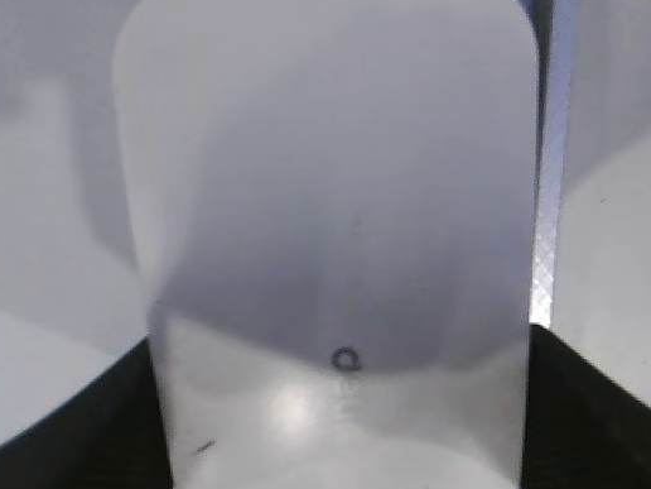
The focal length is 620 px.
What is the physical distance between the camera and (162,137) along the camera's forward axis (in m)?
0.087

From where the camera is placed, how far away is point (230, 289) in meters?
0.094

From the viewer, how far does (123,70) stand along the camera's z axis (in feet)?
0.279

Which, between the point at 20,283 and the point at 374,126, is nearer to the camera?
the point at 374,126

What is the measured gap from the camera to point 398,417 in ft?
0.330

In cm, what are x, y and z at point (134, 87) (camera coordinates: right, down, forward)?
(-2.6, -2.1, 8.5)

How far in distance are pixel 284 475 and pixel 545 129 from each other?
8.5 centimetres

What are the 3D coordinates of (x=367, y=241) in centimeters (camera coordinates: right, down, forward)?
(0.6, 0.0, 9.1)

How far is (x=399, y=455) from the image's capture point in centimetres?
10.3

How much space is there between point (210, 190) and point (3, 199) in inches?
2.67

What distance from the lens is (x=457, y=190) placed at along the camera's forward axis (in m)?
0.089

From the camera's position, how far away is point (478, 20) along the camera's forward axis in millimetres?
82

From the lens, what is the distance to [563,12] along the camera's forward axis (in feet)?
0.401

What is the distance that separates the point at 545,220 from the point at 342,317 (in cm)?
6.4

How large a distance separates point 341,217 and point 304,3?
0.030 m

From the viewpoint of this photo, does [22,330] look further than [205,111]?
Yes

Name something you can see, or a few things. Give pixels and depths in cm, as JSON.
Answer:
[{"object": "eraser", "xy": [323, 180], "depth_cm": 8.8}]
